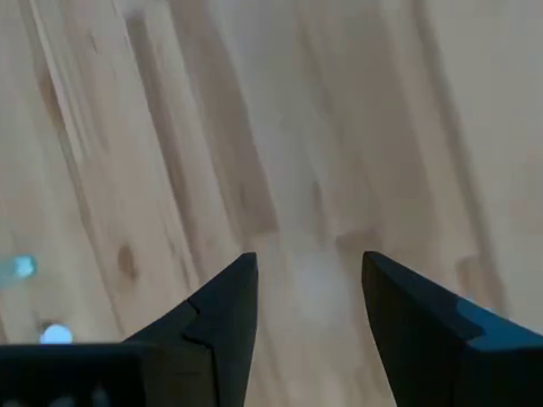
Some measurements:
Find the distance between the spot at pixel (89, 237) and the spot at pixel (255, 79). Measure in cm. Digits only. 21.7
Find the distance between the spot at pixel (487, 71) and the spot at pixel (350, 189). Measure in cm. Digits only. 14.2
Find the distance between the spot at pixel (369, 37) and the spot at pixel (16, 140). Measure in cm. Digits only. 34.6
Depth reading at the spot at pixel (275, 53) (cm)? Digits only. 31.4
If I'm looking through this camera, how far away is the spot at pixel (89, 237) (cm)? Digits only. 35.6
